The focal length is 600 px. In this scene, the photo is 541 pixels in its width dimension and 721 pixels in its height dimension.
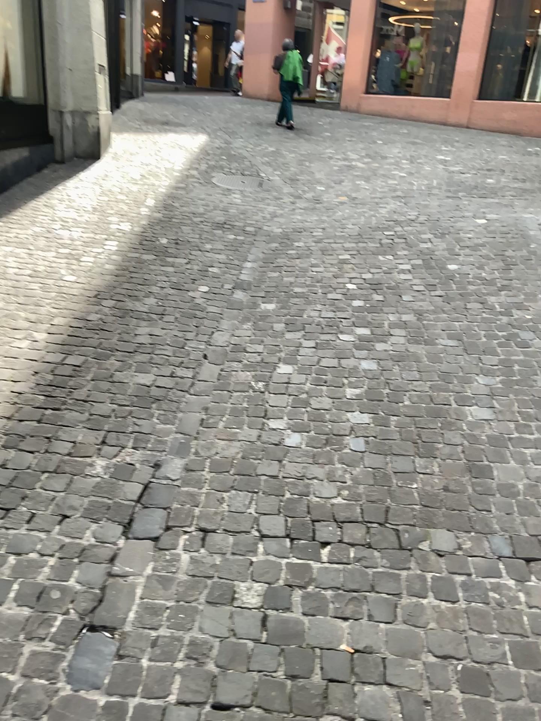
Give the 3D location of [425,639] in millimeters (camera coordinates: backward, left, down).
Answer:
(-1715, -447, 821)

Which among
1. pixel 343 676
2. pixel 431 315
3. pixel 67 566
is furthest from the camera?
pixel 431 315

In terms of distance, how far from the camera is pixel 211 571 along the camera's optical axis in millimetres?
1932

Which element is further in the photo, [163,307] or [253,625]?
[163,307]

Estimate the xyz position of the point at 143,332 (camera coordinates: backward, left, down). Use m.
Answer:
(-3.48, 0.73, -0.12)

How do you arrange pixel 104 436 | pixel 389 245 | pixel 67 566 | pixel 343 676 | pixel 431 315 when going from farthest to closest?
pixel 389 245 → pixel 431 315 → pixel 104 436 → pixel 67 566 → pixel 343 676

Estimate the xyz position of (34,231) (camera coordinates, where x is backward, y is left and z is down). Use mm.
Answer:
(-4906, 1929, -997)

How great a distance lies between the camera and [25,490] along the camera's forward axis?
7.26ft

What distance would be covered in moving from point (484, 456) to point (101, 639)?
162 centimetres

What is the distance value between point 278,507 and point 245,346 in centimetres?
133

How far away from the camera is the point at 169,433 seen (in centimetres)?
261

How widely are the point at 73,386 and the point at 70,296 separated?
3.75ft

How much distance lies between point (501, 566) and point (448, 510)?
29cm

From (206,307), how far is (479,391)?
177cm

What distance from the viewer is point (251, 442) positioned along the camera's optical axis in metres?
2.58

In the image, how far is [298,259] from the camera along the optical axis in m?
4.70

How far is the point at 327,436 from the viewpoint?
2.62 metres

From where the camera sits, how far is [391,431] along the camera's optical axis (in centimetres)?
266

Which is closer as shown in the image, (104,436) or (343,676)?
(343,676)

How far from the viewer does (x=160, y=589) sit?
187cm

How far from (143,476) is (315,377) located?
109cm

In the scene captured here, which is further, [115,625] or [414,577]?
[414,577]

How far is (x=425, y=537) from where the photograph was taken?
6.82ft
